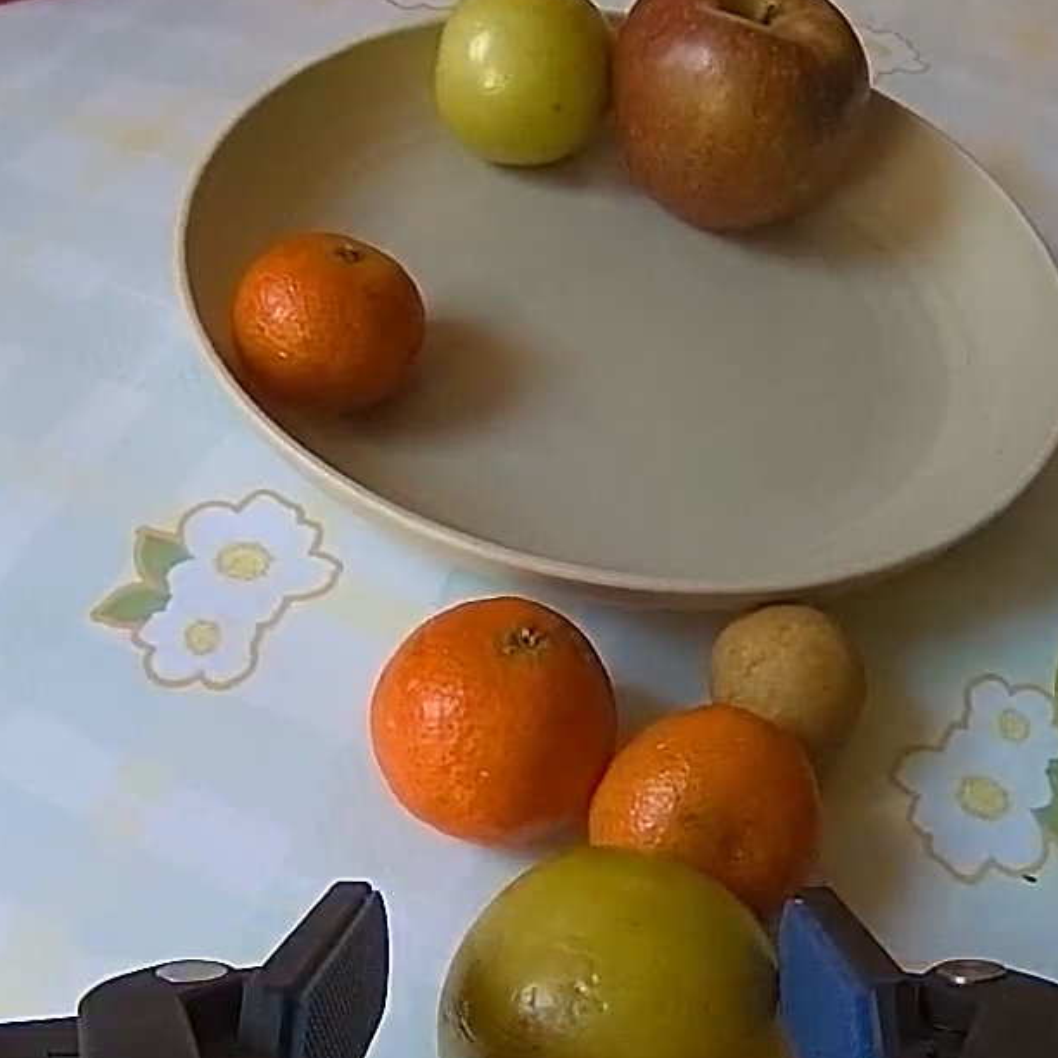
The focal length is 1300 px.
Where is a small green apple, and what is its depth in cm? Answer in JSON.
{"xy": [521, 66], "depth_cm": 28.4}
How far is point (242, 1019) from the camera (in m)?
0.104
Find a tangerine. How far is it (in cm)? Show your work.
Pixel: (327, 317)
Endpoints: (228, 315), (428, 331)
Apparent size = √((428 − 228)² + (331 − 315)²) = 201 px
Real size ≈ 3.9 cm
Depth = focal length × real size / apparent size = 1300 × 3.9 / 201 = 25.2 cm
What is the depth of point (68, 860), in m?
0.198
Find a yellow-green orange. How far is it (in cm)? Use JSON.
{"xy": [612, 1022], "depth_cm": 15.0}
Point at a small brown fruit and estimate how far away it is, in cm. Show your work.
Pixel: (789, 671)
Endpoints: (722, 630), (860, 709)
Apparent size = √((860 − 722)² + (709 − 630)²) = 159 px
Real size ≈ 2.7 cm
Depth = focal length × real size / apparent size = 1300 × 2.7 / 159 = 22.1 cm
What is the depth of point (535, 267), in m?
0.290
